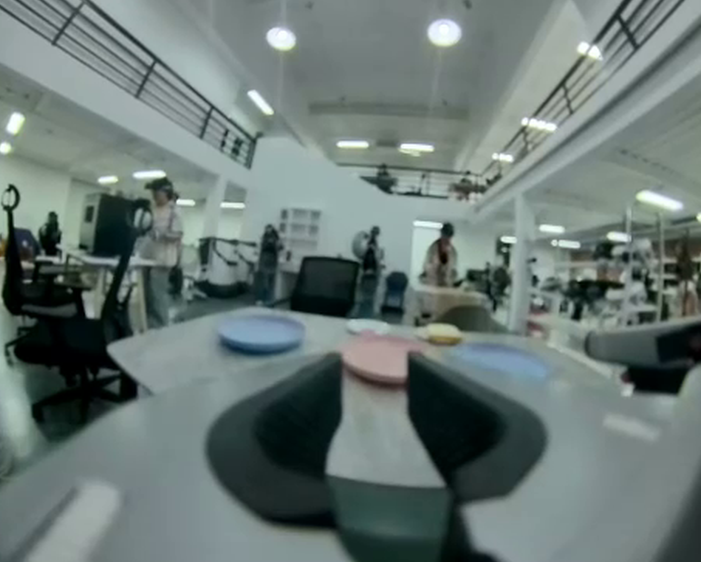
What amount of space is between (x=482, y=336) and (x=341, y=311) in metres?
1.031

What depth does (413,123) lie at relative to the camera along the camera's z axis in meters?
6.297

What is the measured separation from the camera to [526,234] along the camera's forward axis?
3034mm

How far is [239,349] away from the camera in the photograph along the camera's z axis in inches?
21.67

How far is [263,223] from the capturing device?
15.194ft

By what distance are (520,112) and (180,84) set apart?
7435mm

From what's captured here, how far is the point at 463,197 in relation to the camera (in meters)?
5.552

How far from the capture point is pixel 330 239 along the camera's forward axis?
4.512 m

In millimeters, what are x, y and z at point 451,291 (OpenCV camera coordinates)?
(981, 128, 2170)

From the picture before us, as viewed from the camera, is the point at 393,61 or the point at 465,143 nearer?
the point at 393,61

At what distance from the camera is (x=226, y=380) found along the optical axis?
410 millimetres

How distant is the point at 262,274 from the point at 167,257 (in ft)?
6.233

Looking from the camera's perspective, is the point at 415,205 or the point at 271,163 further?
the point at 415,205

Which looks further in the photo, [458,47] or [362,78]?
[362,78]

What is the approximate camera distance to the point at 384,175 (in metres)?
5.935

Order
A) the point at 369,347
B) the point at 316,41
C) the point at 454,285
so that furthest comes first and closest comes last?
the point at 316,41 > the point at 454,285 > the point at 369,347

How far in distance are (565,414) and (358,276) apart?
1501mm

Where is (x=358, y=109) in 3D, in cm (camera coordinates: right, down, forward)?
(13.8, -538.7, 609.0)

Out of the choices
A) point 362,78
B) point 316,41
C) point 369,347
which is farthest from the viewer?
point 362,78

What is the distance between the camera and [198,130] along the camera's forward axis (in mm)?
3501

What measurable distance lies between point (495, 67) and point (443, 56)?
126.3cm

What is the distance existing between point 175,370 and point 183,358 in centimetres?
5.7

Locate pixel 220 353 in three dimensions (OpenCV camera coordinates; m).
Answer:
(-0.300, 0.174, 0.512)
